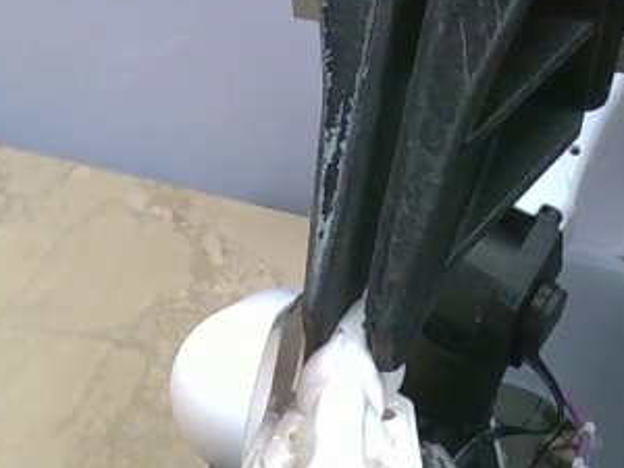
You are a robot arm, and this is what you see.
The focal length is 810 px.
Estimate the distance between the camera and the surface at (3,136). Its depth is about 73.9 centimeters.
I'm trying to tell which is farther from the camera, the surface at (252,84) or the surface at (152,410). The surface at (252,84) is further.
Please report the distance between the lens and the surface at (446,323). 42.3 centimeters or so.
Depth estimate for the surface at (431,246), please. It's about 13.2 centimeters away.
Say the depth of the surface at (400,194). That's 12.8 centimeters.
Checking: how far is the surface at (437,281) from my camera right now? Close to 14.1 centimeters.
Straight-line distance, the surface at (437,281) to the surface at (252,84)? approx 58.9 centimeters
